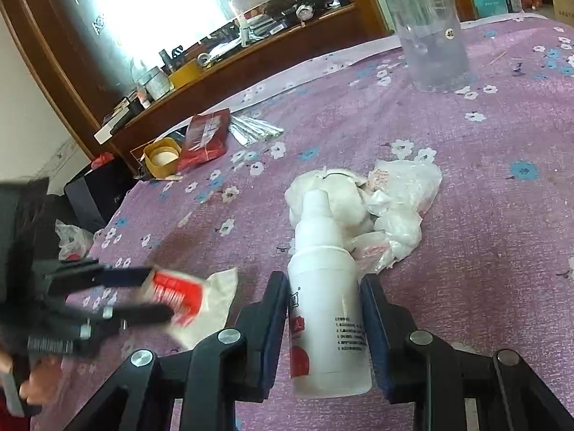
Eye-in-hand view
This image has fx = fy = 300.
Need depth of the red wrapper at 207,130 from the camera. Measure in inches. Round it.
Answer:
Looks like 19 inches.
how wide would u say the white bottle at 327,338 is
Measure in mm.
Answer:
roughly 26 millimeters
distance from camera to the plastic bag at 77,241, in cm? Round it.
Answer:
I'd say 91 centimeters.
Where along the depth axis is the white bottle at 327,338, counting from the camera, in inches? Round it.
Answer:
I'd say 4 inches.
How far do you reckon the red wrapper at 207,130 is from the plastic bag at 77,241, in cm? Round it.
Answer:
About 96 centimeters apart.
